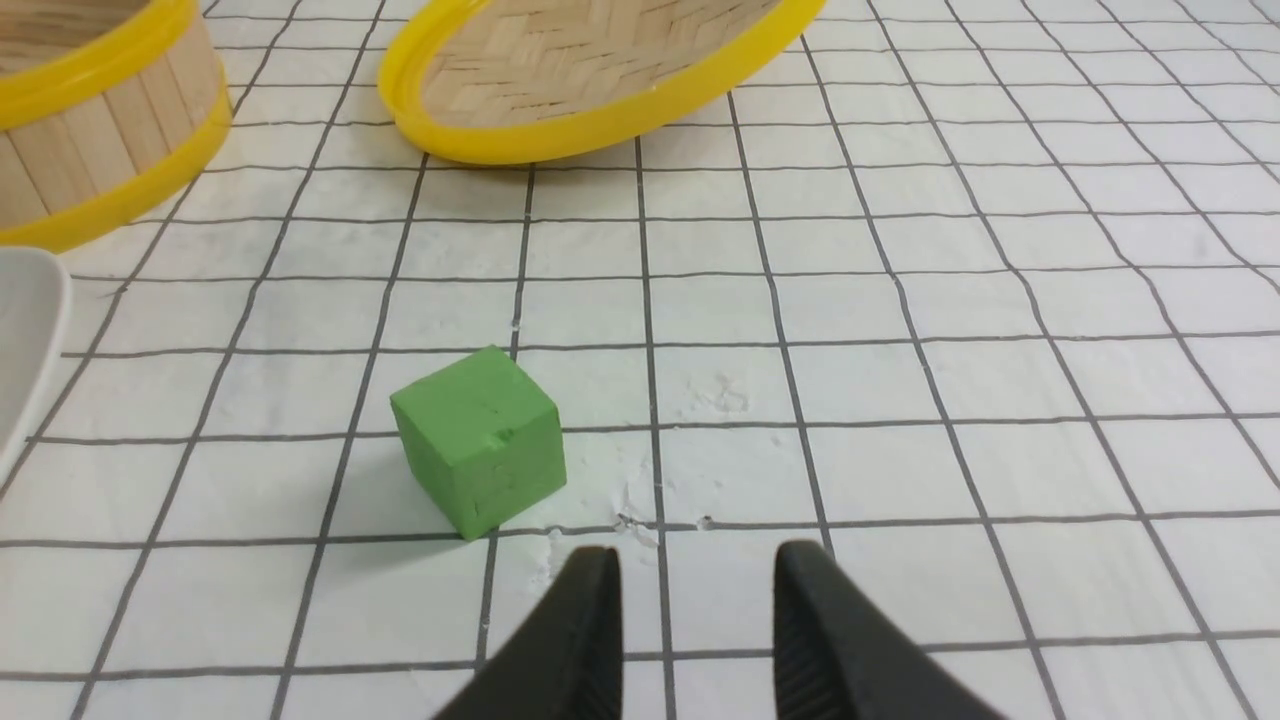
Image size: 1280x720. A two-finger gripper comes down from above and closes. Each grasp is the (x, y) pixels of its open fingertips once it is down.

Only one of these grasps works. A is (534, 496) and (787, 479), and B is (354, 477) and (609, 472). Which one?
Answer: B

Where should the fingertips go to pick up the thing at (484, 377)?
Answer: [[397, 513], [563, 417]]

